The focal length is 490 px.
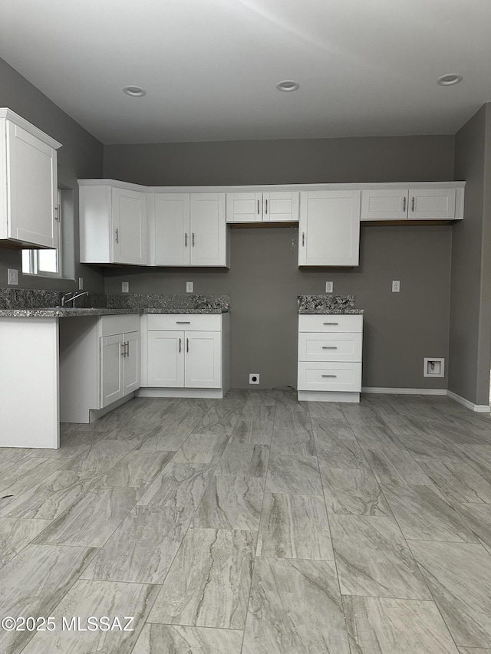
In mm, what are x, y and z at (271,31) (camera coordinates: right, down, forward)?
(162, -1813, 3025)

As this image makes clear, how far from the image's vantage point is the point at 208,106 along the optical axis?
4207 mm

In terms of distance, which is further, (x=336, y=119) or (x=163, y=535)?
(x=336, y=119)

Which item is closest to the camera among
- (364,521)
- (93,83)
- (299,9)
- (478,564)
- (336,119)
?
(478,564)

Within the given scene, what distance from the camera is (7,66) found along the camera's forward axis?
11.3 feet

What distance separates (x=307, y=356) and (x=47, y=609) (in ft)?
10.9

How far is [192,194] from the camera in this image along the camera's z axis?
15.8 ft

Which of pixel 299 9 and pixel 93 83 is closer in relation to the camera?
pixel 299 9

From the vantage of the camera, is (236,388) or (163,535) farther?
(236,388)

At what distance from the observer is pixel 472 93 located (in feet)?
12.8

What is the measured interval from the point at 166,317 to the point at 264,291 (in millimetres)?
1103

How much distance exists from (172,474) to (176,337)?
2174 mm

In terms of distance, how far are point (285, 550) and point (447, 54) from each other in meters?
3.28

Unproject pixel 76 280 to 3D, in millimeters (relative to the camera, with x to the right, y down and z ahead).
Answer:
(-1577, -436, 4594)

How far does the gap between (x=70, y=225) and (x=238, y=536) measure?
11.7 ft

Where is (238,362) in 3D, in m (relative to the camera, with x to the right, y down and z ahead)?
(-0.07, 0.37, 5.21)

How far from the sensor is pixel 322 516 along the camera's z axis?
6.86ft

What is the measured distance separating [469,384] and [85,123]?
4248mm

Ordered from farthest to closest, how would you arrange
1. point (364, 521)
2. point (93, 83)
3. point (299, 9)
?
1. point (93, 83)
2. point (299, 9)
3. point (364, 521)

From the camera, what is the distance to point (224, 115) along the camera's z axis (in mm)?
4391

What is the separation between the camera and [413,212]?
4.60 m

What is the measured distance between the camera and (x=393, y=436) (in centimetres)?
337

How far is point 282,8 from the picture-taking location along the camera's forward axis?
2793mm
